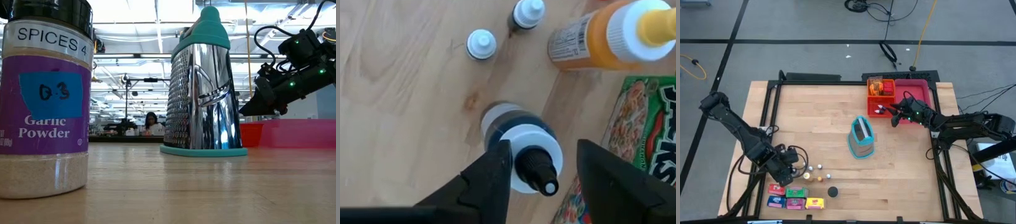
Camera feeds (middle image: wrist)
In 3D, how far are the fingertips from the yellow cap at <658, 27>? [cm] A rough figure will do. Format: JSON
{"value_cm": 6}
